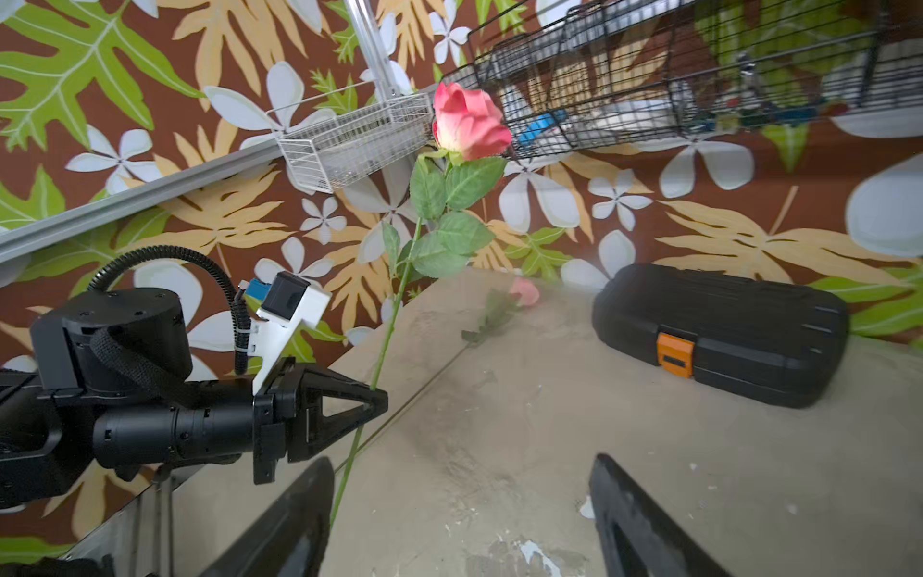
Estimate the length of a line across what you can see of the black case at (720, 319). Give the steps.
True size ≈ 14.1 cm
Opposite edges: (704, 384), (731, 276)
Size in pixels = √((731 - 704)² + (384 - 276)²) = 111 px
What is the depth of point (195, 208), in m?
0.559
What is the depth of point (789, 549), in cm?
26.3
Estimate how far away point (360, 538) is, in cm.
38.4
